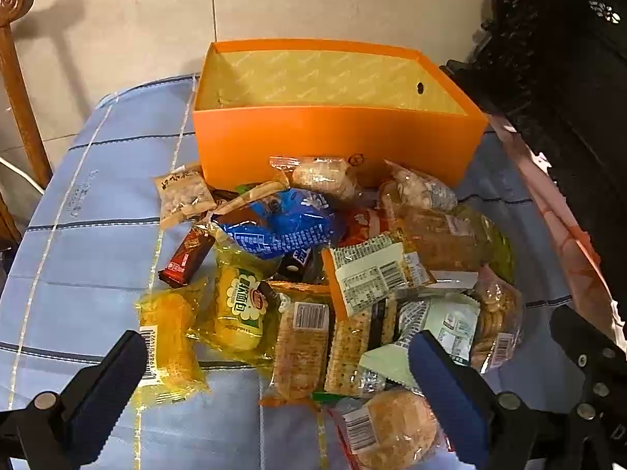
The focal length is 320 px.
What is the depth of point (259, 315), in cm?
24.6
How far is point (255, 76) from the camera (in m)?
0.446
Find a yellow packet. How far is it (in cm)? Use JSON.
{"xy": [165, 314], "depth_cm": 24.1}
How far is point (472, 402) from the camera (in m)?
0.063
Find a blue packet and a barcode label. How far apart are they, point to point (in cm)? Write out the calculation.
Blue packet: pixel (297, 218), depth: about 24.2 cm
Barcode label: pixel (308, 316), depth: about 23.9 cm
Gap across the image: about 7.5 cm
Depth gap = 24.2 - 23.9 = 0.3 cm
Distance = sqrt(gap across the image^2 + depth gap^2) = sqrt(7.5^2 + 0.3^2) = 7.5 cm
